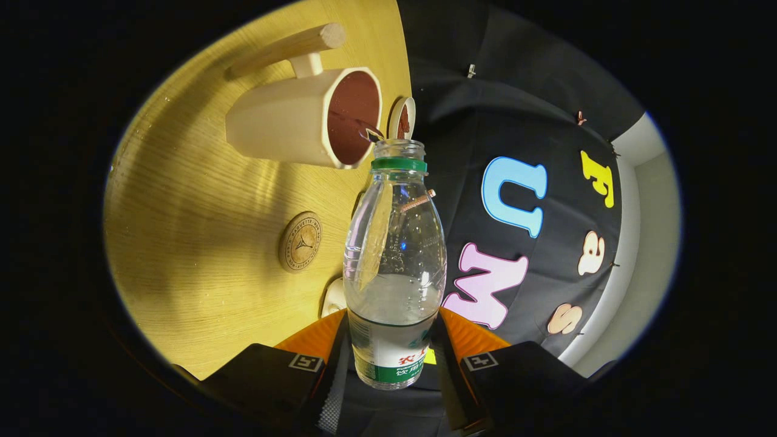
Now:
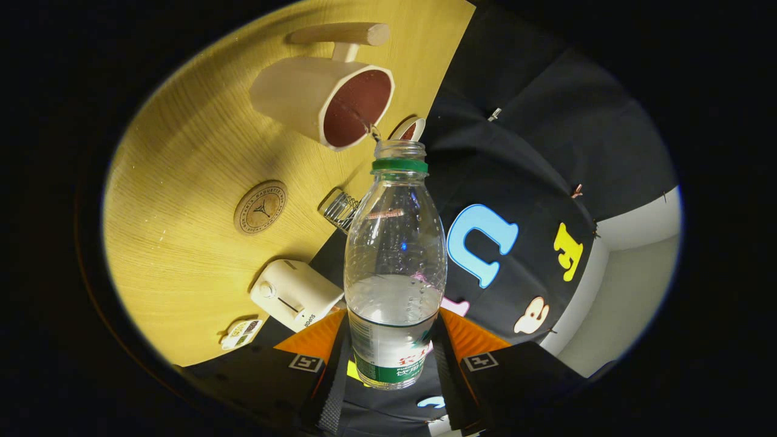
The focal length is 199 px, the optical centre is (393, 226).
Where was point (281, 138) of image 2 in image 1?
[287, 172]
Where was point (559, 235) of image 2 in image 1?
[585, 163]
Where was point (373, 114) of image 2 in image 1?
[370, 116]
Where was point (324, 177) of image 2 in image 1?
[346, 189]
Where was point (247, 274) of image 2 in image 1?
[313, 304]
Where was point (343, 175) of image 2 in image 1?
[362, 178]
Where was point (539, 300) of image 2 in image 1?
[592, 234]
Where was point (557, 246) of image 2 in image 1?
[587, 175]
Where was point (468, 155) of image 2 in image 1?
[465, 114]
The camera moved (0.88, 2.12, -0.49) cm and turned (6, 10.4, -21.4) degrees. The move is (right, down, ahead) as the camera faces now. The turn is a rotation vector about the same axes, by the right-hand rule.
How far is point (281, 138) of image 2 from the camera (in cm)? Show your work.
Match in image 1: (287, 172)
Lens distortion: too large to triangulate
Depth ≈ 17.6 cm
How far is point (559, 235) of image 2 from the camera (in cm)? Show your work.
Match in image 1: (585, 163)
Lens distortion: too large to triangulate
Depth ≈ 80.9 cm
